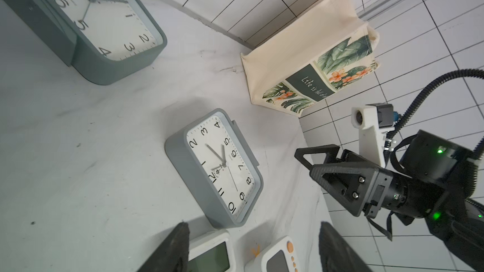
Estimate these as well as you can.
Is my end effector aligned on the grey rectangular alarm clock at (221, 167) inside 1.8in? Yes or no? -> no
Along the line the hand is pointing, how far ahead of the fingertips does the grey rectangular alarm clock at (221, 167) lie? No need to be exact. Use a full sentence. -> The forward offset of the grey rectangular alarm clock at (221, 167) from the gripper's fingertips along the gripper's axis is 6in.
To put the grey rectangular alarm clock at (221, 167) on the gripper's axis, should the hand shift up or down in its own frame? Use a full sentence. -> For pointing at the grey rectangular alarm clock at (221, 167), the required vertical shift in the end effector's frame is down.
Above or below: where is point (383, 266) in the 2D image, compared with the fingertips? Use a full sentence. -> In the 2D image, point (383, 266) is below the fingertips.
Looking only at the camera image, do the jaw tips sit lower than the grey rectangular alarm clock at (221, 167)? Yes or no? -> Yes.
